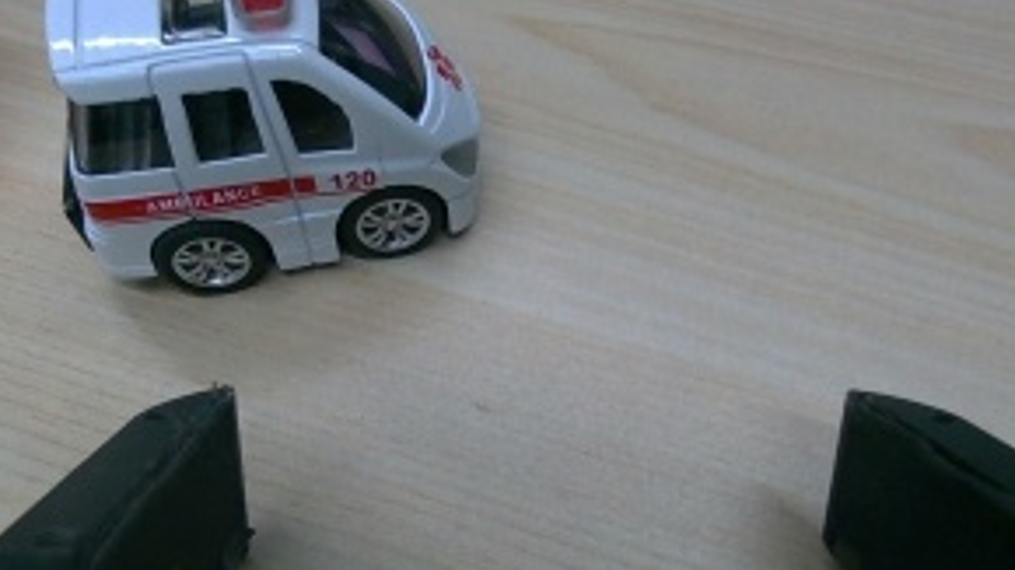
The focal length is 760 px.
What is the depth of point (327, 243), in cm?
12.0
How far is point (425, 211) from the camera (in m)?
0.120
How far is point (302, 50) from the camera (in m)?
0.096
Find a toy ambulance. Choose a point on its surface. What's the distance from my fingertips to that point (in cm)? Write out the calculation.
Where the fingertips would meet: pixel (531, 425), depth: about 11.2 cm
Toy ambulance: pixel (274, 145), depth: about 10.4 cm
Forward = object depth - fingertip depth = 10.4 - 11.2 = -0.8 cm
Right of the fingertips: about -3.6 cm
Down from the fingertips: about -3.9 cm
Distance = sqrt(forward^2 + right^2 + down^2) = sqrt((-0.8)^2 + (-3.6)^2 + (-3.9)^2) = 5.4 cm
